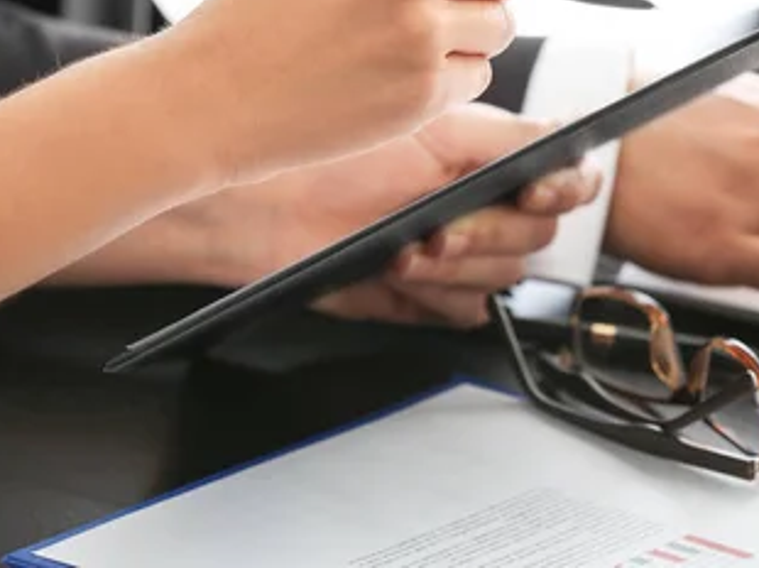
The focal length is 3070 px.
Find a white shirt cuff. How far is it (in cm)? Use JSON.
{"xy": [571, 99], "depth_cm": 106.0}
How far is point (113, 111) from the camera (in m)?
0.836
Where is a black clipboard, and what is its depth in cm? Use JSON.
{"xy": [613, 126], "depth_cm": 88.1}
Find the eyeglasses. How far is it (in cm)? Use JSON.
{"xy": [654, 385], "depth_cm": 96.5}
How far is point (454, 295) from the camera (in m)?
1.002
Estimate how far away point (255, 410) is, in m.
0.947
